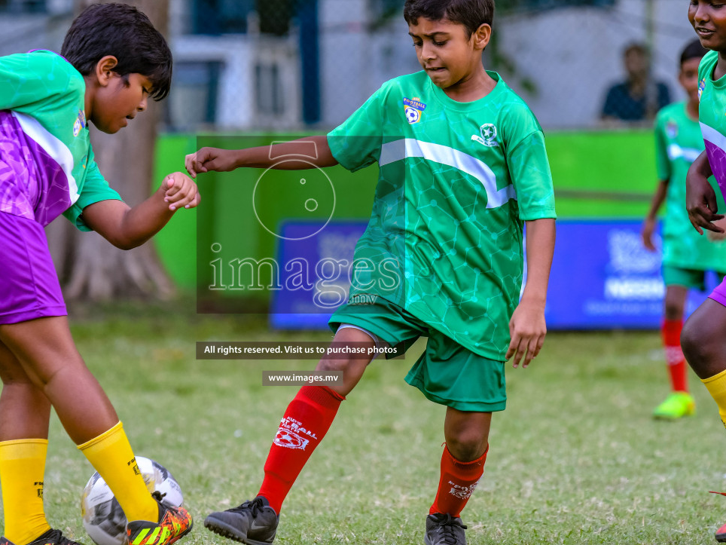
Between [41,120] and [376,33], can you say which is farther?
[376,33]

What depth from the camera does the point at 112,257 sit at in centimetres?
2084

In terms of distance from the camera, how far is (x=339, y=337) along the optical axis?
647 cm

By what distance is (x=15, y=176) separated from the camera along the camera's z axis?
20.1 feet

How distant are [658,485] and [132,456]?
308 centimetres

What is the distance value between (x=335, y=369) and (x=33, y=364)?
869 millimetres

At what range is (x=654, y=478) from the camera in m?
9.08

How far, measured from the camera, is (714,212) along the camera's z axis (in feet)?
24.1

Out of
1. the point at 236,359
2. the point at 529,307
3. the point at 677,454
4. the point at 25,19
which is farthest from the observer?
the point at 25,19

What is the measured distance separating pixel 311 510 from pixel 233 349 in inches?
69.6

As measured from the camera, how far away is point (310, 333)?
19.1 metres

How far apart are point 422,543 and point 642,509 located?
1.17 metres

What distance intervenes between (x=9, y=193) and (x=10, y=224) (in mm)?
108

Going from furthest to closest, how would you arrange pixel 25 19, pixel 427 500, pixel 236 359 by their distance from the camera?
1. pixel 25 19
2. pixel 236 359
3. pixel 427 500

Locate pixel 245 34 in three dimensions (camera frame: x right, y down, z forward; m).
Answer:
(-1.35, -2.72, 26.76)

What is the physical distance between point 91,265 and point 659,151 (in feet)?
29.6

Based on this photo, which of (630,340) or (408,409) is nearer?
(408,409)

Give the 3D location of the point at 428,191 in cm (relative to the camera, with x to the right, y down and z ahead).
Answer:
(19, -23, 665)

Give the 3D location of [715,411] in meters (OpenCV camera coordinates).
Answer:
(1.89, 0.75, 12.61)

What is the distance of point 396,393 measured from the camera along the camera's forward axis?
14.3 metres

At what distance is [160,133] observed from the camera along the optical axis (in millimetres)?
23323

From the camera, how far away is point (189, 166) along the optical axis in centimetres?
660

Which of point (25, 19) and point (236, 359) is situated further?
point (25, 19)
